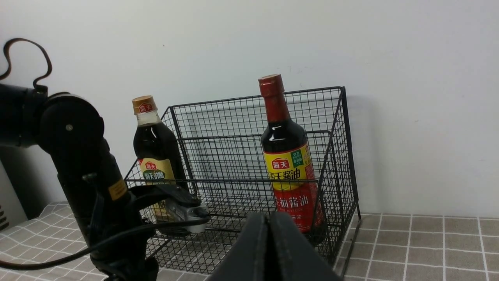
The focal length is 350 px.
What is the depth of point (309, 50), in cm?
58.5
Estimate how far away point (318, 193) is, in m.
0.454
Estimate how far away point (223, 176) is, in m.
0.761
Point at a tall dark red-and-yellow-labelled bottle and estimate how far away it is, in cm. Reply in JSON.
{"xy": [285, 143], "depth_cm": 48.2}
